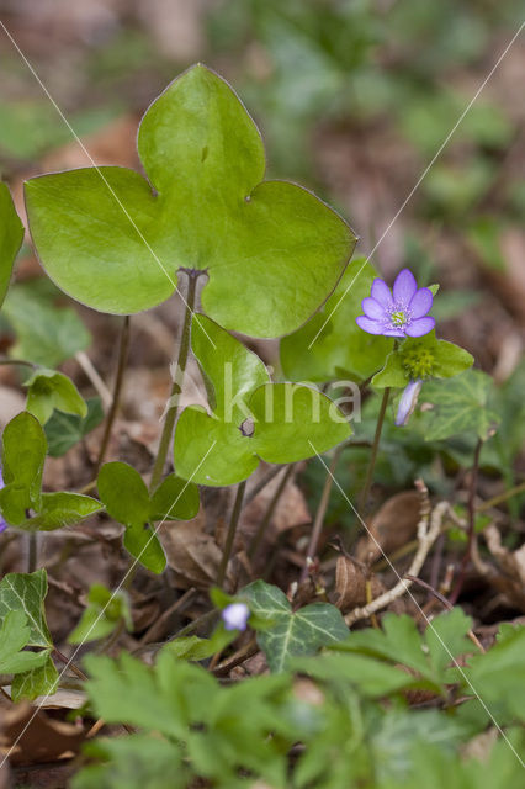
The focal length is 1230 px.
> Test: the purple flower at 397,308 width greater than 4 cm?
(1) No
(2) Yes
(1)
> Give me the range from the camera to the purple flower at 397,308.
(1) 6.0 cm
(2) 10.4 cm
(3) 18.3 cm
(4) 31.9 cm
(4)
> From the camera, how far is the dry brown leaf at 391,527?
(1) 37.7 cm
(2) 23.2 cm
(1)
